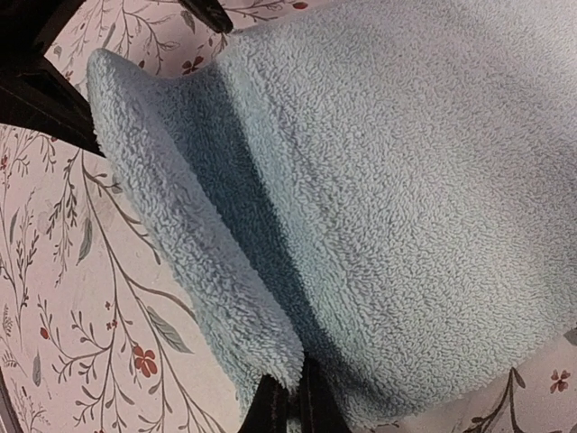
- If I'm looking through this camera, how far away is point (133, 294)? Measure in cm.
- 12.8cm
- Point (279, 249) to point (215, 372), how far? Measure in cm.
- 6.0cm
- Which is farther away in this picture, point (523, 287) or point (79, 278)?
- point (79, 278)
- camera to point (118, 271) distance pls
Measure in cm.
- 13.2cm
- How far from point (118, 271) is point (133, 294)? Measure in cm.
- 1.5cm
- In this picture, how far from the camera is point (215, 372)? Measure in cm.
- 11.2cm
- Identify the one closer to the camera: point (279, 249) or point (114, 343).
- point (279, 249)
